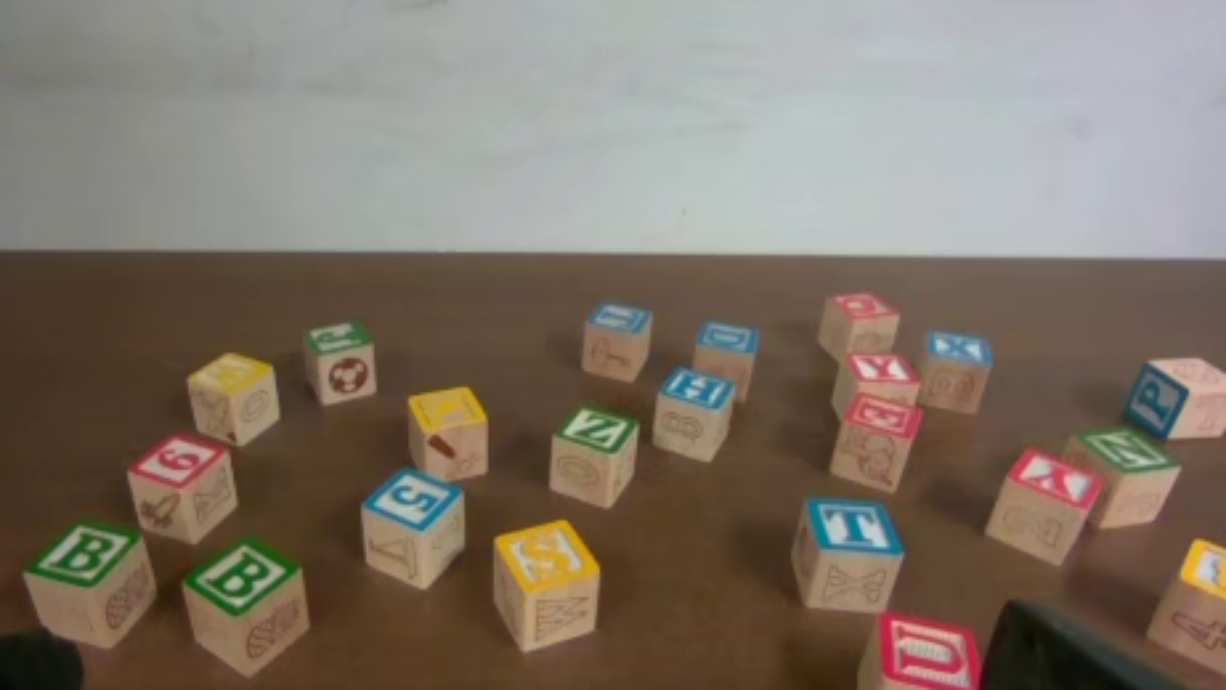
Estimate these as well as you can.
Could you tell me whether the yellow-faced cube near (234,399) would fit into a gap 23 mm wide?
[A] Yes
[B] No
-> [B] No
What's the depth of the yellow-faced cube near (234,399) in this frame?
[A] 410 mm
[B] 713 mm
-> [A] 410 mm
